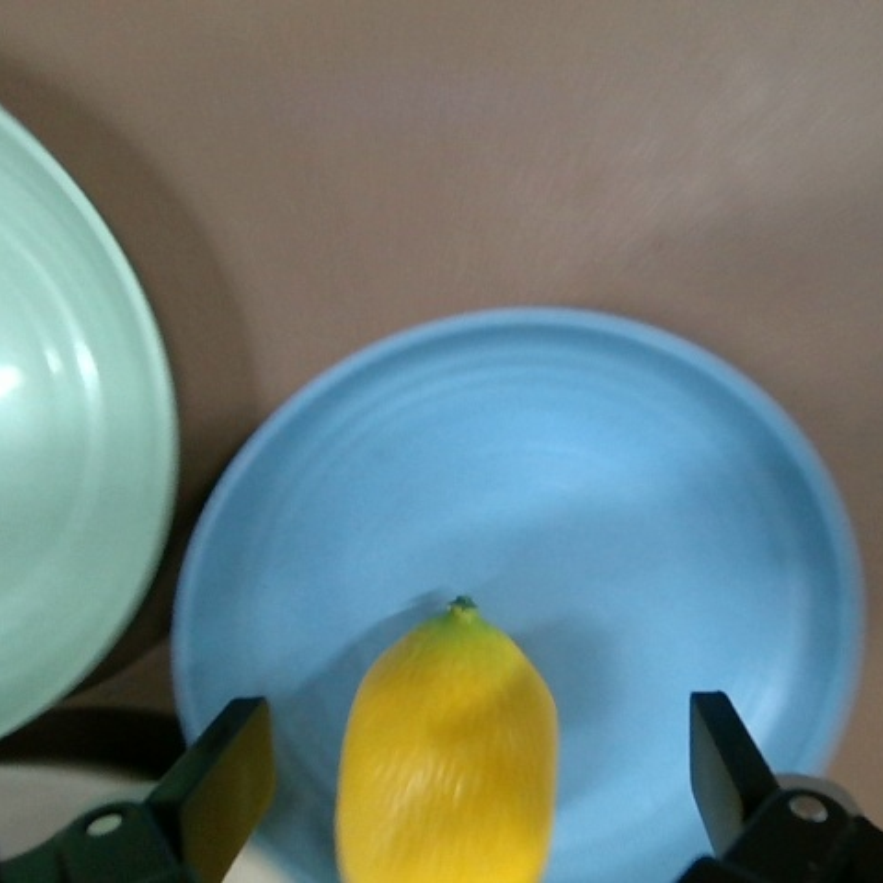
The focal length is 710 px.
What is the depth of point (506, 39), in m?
0.199
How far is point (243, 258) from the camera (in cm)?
20.3
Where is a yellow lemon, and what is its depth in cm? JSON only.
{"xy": [447, 755], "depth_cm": 17.7}
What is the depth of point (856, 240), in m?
0.217
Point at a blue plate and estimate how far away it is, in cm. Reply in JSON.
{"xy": [545, 462], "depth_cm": 21.2}
